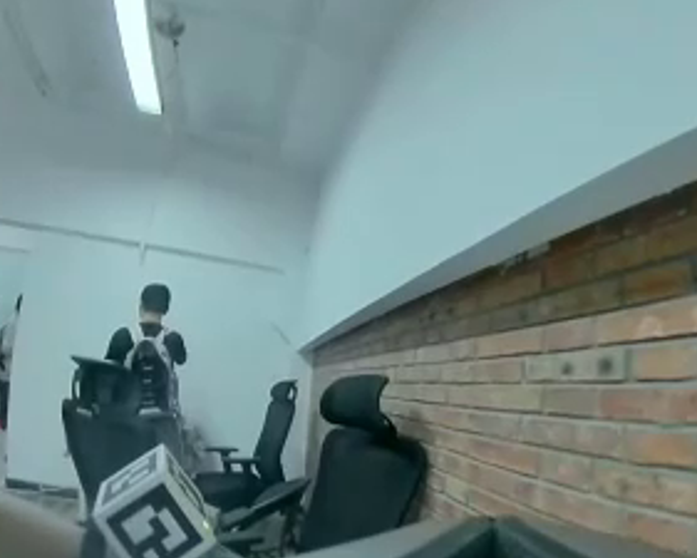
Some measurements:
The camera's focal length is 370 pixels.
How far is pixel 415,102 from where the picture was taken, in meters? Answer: From where the picture was taken, pixel 415,102 is about 1.31 m away.
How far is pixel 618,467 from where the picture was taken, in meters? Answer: From where the picture was taken, pixel 618,467 is about 0.39 m away.
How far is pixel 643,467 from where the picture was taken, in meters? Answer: From where the picture was taken, pixel 643,467 is about 0.35 m away.
